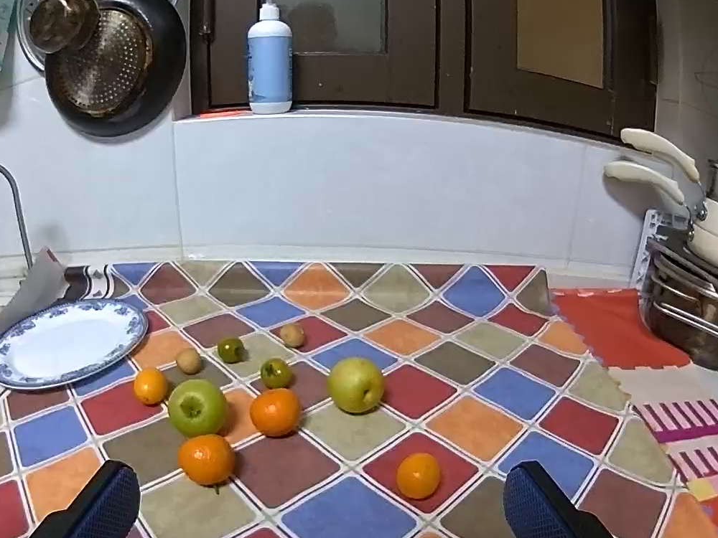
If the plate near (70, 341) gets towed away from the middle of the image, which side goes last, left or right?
right

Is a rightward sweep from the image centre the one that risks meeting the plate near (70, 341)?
no

